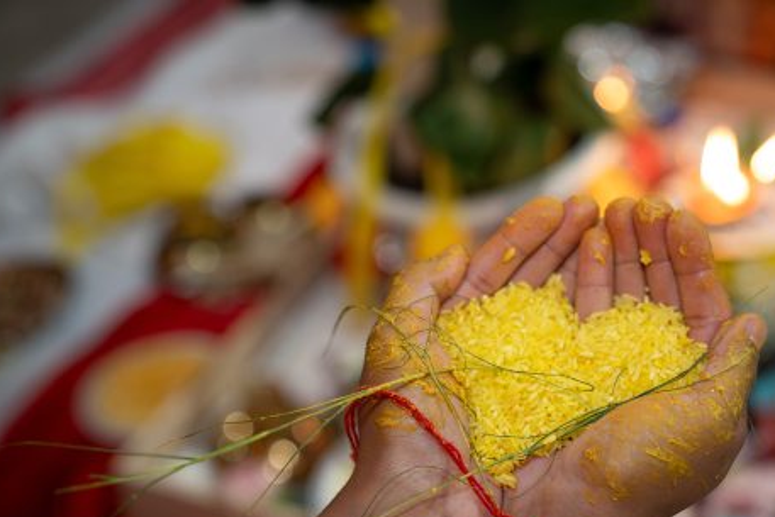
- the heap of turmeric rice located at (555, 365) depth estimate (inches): 21.8
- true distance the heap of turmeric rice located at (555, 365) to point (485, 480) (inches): 2.2
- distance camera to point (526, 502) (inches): 21.1
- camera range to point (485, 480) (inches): 21.1
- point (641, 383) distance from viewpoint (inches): 21.2
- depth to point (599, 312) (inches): 22.4
